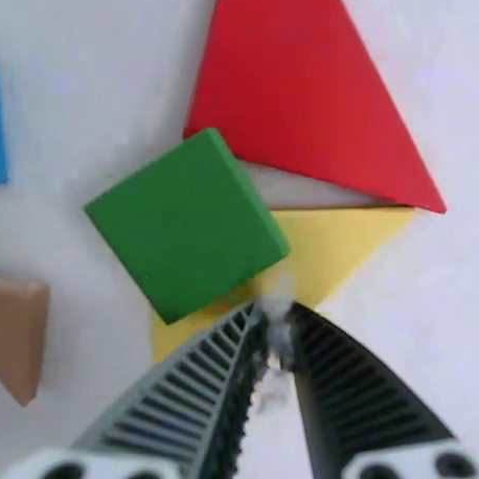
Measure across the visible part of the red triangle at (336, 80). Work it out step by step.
Real size ≈ 3.6 cm
Edge pixels: (310, 177), (353, 23)
Apparent size = √((353 - 310)² + (177 - 23)²) = 160 px
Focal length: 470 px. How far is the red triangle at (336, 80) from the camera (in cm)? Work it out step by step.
Distance from the camera = focal length · real size / apparent size = 470 · 3.6 / 160 = 10.6 cm
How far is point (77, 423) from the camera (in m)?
0.139
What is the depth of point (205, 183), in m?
0.104
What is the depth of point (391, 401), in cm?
9.1
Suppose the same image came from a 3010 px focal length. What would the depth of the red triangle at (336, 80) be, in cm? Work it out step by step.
Distance from the camera = focal length · real size / apparent size = 3010 · 3.6 / 160 = 67.7 cm
